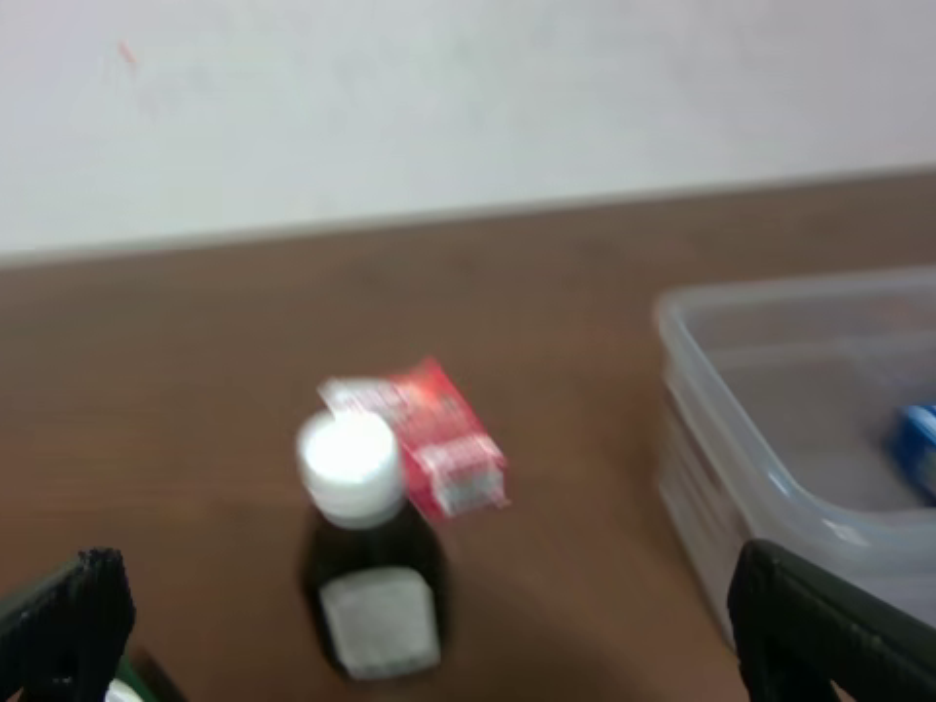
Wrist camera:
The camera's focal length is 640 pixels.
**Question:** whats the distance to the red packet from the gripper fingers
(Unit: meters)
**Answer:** 0.202

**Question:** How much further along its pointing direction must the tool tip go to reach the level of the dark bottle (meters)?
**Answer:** 0.085

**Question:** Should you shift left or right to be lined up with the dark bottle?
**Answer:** left

